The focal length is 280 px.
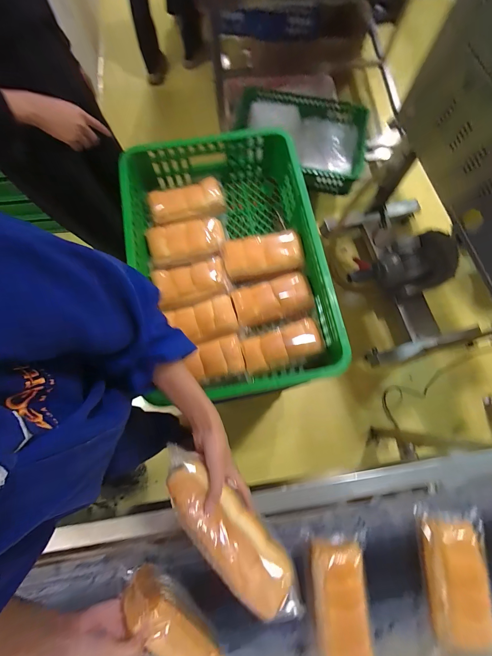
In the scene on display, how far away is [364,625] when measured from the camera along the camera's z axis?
1.594 feet

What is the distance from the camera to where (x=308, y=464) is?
3.814ft

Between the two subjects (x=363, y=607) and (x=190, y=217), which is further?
(x=190, y=217)

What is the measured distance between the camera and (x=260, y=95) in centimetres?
138.3

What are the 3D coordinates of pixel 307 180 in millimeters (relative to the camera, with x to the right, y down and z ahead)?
(293, -699, 1340)

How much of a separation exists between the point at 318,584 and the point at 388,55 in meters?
2.49

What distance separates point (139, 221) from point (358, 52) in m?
1.81

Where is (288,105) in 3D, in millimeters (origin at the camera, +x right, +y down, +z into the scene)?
(212, -1120, 1422)

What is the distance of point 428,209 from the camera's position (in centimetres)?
142.9

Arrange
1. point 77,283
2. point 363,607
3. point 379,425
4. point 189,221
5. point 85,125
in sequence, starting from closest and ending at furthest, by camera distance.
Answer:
point 77,283, point 363,607, point 85,125, point 189,221, point 379,425

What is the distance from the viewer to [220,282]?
2.263 ft

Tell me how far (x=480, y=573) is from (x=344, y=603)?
0.831 ft

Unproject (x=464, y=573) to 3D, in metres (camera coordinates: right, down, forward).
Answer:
(0.403, 0.453, 0.521)

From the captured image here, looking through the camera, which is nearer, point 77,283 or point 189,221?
point 77,283

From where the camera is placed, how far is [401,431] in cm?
115.2

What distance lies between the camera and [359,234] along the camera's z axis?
4.801ft

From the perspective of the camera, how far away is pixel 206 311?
0.66 metres

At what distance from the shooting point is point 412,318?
1.28 m

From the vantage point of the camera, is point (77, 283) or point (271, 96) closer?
point (77, 283)

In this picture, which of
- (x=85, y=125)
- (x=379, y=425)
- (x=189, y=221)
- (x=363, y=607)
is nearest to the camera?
(x=363, y=607)

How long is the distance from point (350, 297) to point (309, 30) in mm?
1471

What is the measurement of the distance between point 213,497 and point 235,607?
0.36 metres

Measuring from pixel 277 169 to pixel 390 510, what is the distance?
0.87 meters
